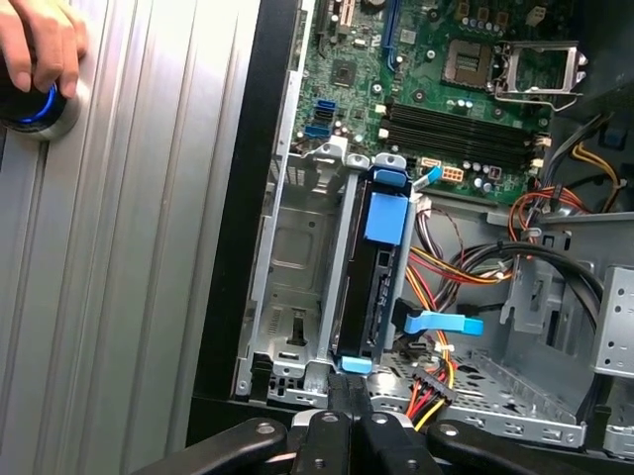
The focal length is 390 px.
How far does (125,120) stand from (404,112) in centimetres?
25.7

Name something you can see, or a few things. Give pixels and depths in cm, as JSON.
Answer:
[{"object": "disk", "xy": [374, 287], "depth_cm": 22.0}]

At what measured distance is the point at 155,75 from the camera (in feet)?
1.188

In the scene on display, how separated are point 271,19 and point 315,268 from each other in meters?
0.223

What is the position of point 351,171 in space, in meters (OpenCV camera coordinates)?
(0.019, -0.039, 0.217)

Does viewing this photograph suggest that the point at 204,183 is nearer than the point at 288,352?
No

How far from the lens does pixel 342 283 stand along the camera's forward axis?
0.735 feet

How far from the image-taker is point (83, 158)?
1.185 feet

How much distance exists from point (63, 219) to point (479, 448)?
0.389 m

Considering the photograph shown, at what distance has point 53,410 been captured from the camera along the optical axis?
366 mm

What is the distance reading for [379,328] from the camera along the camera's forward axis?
0.226 metres

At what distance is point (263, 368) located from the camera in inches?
7.97

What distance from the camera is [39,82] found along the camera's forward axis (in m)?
0.315

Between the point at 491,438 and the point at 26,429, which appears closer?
the point at 491,438

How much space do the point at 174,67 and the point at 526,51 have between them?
32.4 cm

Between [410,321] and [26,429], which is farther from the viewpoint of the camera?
[26,429]

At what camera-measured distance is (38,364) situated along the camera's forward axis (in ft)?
1.192

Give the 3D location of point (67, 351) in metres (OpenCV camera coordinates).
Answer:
(-0.235, 0.103, 0.365)
